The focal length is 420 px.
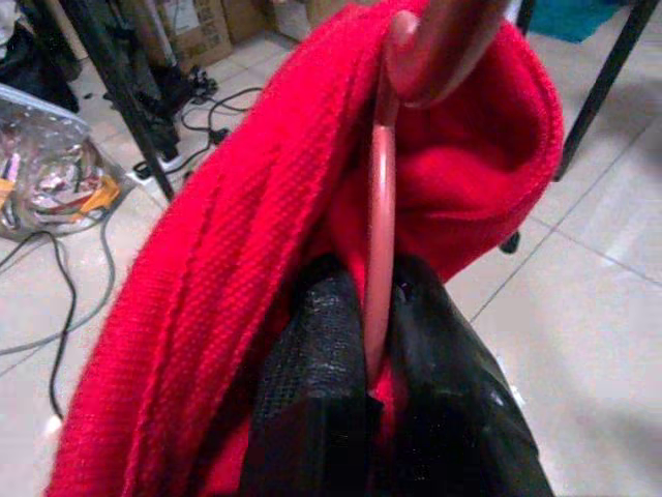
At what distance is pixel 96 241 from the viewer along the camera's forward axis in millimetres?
972

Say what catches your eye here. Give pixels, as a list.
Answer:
- pink hanger (379, 260)

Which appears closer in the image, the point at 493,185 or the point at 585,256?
the point at 493,185

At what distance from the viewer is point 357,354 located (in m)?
0.063

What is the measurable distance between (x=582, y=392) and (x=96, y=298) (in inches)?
36.94

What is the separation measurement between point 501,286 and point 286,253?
2.787ft

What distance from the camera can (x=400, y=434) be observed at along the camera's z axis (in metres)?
0.059

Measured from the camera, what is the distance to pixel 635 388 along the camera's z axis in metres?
0.695

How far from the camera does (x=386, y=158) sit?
75 millimetres

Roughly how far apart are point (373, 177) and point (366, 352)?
0.031 m

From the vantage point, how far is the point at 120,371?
0.205ft

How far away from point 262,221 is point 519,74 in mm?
51

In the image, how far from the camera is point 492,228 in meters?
0.089

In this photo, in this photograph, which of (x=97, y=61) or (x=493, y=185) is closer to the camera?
(x=493, y=185)

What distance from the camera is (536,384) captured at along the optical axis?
27.81 inches

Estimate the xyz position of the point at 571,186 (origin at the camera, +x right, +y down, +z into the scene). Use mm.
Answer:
(567, -150, 1010)

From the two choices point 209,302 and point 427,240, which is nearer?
point 209,302

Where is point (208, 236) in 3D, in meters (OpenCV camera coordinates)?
(-0.020, -0.002, 0.065)
